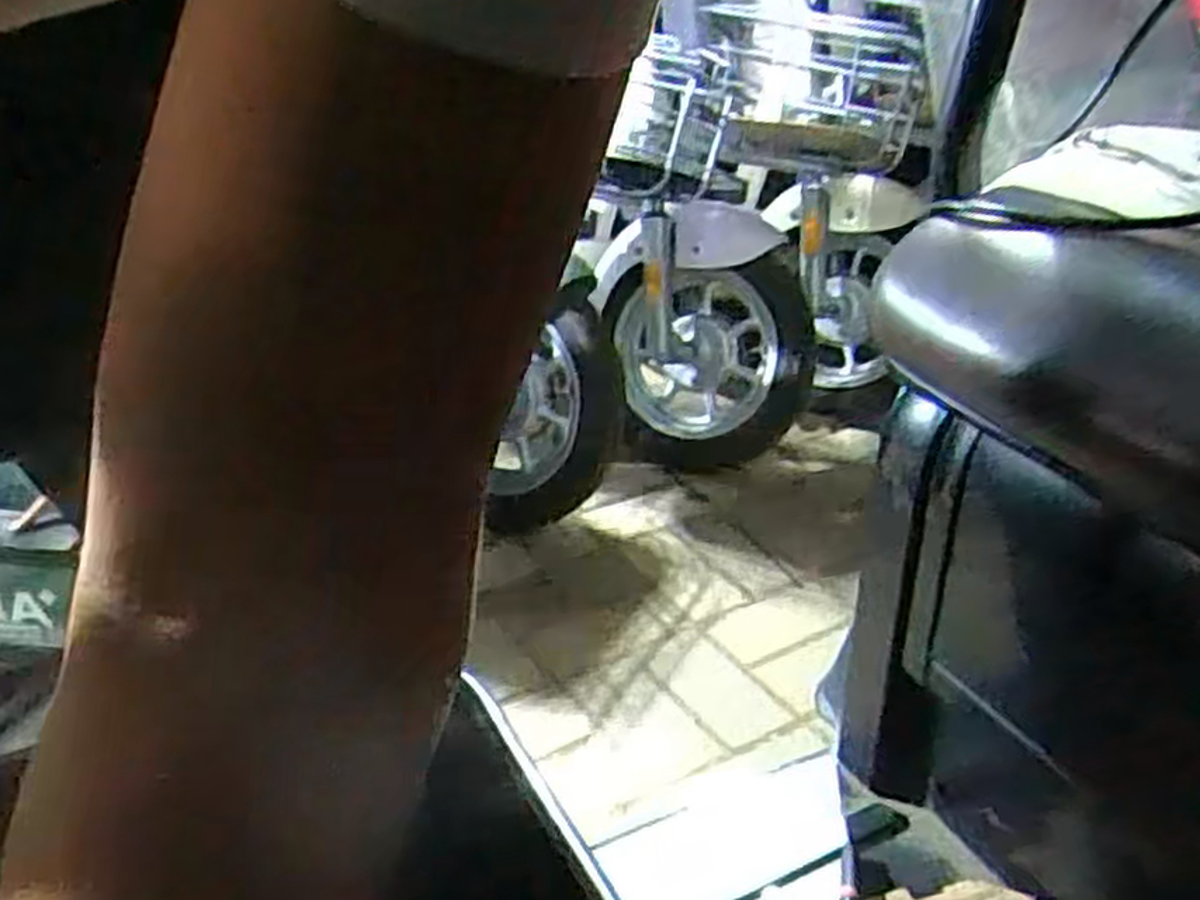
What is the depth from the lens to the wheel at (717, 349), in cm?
166.7
